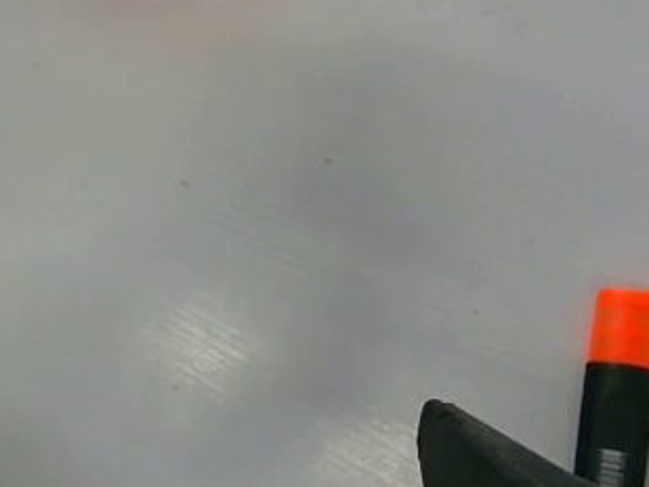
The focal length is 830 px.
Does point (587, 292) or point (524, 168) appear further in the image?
point (524, 168)

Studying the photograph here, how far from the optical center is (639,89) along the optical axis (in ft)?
1.337

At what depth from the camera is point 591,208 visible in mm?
389

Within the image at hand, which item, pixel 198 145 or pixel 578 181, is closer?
pixel 578 181

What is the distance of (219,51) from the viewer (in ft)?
1.561

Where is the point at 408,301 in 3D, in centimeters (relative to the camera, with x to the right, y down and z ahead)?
(3.8, 2.7, 39.0)

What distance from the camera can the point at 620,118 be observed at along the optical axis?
40.4 cm

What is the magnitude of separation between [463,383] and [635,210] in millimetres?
107

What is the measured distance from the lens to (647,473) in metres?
0.338

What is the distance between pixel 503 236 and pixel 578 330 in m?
0.055

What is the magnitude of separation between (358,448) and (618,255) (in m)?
0.141

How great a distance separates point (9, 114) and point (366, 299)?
260 mm

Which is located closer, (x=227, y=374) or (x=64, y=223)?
(x=227, y=374)

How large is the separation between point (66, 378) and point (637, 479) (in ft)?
0.884

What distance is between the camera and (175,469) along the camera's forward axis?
381 millimetres

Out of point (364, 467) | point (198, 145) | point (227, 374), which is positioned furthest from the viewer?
point (198, 145)

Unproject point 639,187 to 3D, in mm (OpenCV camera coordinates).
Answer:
(138, -23, 388)

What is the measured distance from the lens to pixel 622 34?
0.421 meters

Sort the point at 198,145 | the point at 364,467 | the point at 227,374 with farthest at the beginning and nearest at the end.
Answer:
the point at 198,145
the point at 227,374
the point at 364,467

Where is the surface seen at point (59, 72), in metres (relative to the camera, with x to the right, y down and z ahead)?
(-0.163, -0.105, 0.500)

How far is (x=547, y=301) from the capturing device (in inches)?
14.79

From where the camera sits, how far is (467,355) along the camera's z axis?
0.374 metres

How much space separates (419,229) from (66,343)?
0.191m
